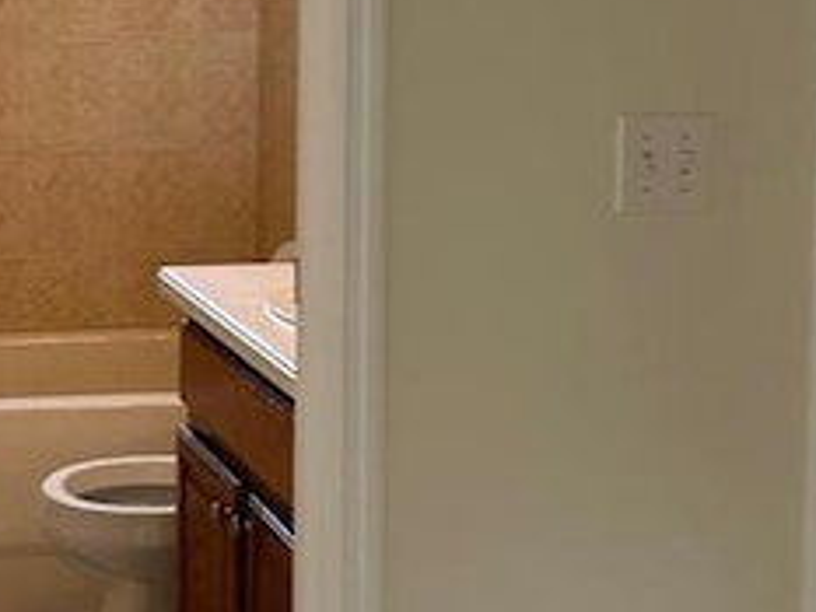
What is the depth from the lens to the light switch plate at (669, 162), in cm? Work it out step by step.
Edge pixels: (615, 162), (712, 162)
Actual span parallel to the image plane ≈ 11.3 cm
Apparent span = 712 - 615 = 97 px
Focal length ≈ 2170 px
Distance = focal length × actual span / apparent span = 2170 × 11.3 / 97 = 252.8 cm
